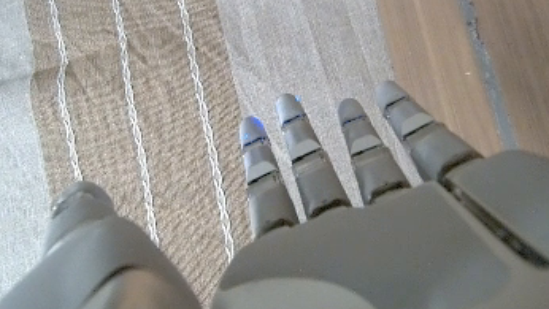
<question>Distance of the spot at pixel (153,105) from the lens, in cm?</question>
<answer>Approximately 54.2 centimetres.</answer>
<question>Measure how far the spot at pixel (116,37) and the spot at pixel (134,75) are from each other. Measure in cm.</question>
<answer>About 7.4 centimetres, straight-line.</answer>
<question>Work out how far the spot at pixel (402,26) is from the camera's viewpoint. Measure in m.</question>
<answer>The spot at pixel (402,26) sits about 0.390 metres away.</answer>
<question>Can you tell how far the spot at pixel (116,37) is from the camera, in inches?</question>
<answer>Roughly 22.4 inches.</answer>
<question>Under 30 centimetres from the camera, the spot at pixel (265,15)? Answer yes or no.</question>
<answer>no</answer>
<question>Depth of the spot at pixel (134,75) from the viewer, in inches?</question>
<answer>That's 21.7 inches.</answer>
